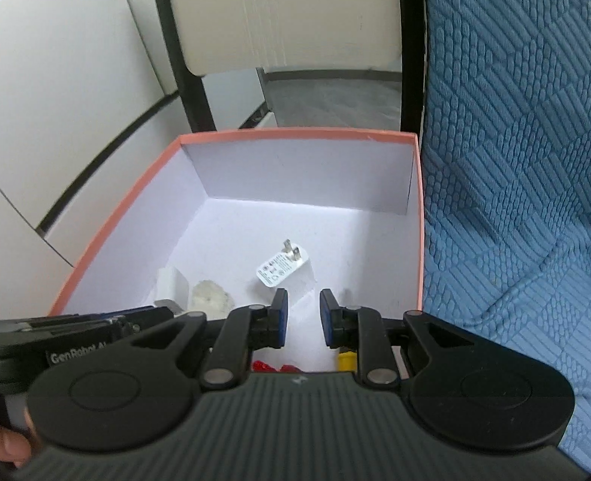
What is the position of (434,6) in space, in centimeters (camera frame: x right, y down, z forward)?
(12.3, -20.7, 16.7)

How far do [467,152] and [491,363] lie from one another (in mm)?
274

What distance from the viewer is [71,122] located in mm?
329

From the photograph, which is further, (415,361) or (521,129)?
(521,129)

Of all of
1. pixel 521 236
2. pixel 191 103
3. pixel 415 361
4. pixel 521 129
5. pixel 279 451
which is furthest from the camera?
pixel 191 103

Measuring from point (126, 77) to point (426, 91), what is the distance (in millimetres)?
503

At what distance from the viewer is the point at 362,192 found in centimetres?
34.4

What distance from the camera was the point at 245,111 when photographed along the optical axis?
0.790 m

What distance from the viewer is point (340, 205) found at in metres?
0.372

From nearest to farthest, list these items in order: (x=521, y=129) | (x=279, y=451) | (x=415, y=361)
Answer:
(x=279, y=451) → (x=415, y=361) → (x=521, y=129)

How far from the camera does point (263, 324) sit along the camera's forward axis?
0.322ft

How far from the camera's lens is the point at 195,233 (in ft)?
1.364

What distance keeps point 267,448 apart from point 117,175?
0.556 meters

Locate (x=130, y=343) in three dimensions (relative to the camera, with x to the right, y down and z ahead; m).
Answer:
(-0.045, 0.028, 0.066)

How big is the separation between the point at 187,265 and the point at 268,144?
0.200m

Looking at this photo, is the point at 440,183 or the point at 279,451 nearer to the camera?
the point at 279,451

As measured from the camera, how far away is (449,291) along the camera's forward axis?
0.947 ft

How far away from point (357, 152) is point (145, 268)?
30.5 cm

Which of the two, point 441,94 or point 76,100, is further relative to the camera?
point 76,100

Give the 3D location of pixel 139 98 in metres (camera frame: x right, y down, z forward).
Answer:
(-0.306, -0.275, 0.451)

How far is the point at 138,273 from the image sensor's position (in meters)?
0.334

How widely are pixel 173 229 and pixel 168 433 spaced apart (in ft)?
1.279

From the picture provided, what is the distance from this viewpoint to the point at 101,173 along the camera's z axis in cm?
42.1
